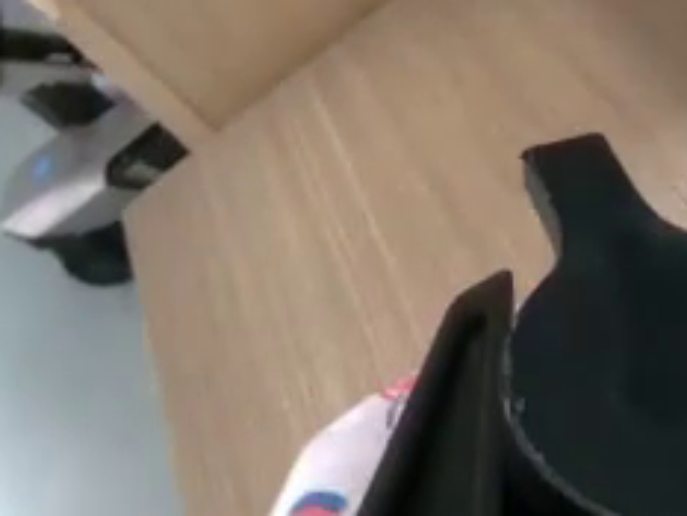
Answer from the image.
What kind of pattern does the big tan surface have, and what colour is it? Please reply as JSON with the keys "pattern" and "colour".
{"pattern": "wood grain", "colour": "light brown"}
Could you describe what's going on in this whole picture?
The view looks onto a light brown, wood-grained surface with a raised panel of the same colour along the top. Black gripper parts fill the lower right, beside a partly hidden white item with red and blue markings. At the left, a grey and black machine-like object with a blue spot sits beyond the edge, over a pale grey-blue background.
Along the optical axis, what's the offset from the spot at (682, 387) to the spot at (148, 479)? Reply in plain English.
The extra depth of the spot at (148, 479) over the spot at (682, 387) is 1.520 m.
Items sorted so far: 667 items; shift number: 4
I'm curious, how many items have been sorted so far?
So far, 667 items have been sorted.
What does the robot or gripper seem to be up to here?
Possibly reaching for or handling an item
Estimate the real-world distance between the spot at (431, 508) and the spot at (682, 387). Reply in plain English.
Straight-line distance, the spot at (431, 508) to the spot at (682, 387): 0.025 m.
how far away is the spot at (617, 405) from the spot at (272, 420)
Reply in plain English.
The spot at (272, 420) and the spot at (617, 405) sit about 0.335 m from each other.
